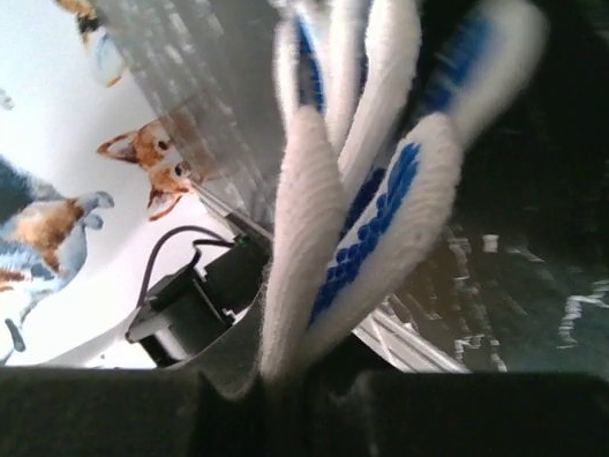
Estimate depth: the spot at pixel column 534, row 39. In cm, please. Approx. 9 centimeters
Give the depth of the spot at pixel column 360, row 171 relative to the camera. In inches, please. Approx. 4 inches
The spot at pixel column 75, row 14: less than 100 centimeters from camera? Yes
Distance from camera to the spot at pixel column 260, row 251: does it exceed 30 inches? No
